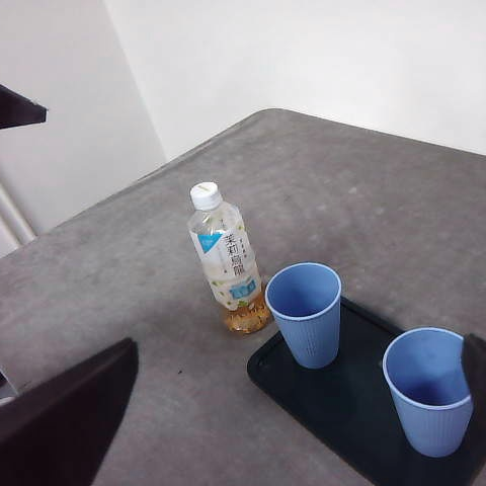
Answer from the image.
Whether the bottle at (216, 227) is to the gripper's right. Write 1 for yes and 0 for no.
0
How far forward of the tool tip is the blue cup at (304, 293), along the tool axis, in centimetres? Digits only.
37.0
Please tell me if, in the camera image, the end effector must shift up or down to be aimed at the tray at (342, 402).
down
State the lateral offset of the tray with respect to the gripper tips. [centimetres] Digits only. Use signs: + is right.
4.6
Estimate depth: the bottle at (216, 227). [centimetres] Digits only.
49.2
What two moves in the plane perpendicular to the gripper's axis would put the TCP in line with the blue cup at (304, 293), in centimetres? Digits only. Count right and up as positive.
0.5, -17.7
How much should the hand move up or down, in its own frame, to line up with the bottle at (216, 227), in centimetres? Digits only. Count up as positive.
-9.2
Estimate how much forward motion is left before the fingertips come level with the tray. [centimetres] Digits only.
29.5
